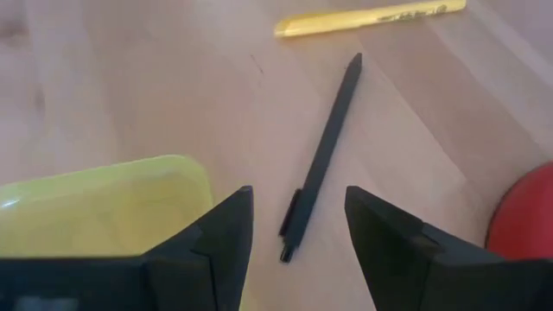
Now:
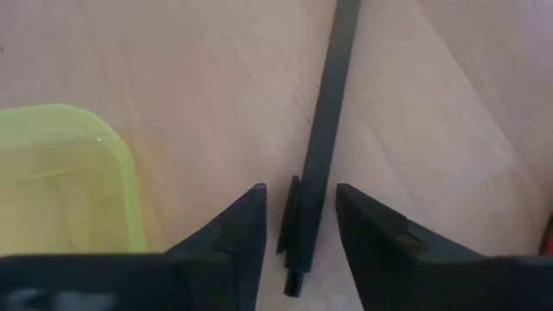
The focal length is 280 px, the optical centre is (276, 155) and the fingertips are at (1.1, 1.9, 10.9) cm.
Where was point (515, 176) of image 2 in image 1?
[464, 190]
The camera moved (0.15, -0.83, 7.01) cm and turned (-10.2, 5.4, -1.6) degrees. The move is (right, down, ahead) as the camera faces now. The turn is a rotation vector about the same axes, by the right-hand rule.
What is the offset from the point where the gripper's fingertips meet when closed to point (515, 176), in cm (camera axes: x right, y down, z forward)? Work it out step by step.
Same point in image 1: (464, 190)
Lens distortion: small
Corrected for the turn = (464, 190) rotated by (10.2, -5.4, 1.6) degrees = (426, 144)
Disparity in x = 426 − 515 = -89 px
Pixels from centre = 426 − 276 = 150 px
Depth = (focal length × move right − pixels from centre × move ahead) / disparity = (280 × 0.15 − 150 × 7.01) / (-89) = (42 − 1051.5) / (-89) = -1009.5 / (-89) = 11.3 cm
Right of the camera ≈ 9.8 cm
Down from the camera ≈ 0.9 cm
Offset = (right, down, depth) − fingertips = (9.8, 0.9, 11.3) − (1.1, 1.9, 10.9) = (8.7, -1.0, 0.4) cm
If I closed now, would that point be between the fingertips? no
